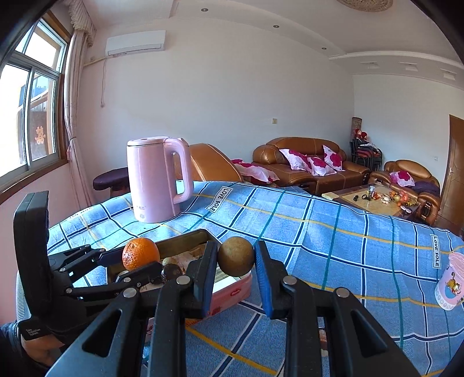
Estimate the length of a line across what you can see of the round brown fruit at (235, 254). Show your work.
Real size: about 2.8 cm
Opposite edges: (235, 236), (235, 277)
Apparent size = 277 - 236 = 41 px
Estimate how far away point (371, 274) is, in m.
0.24
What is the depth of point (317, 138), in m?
3.02
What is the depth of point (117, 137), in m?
1.79
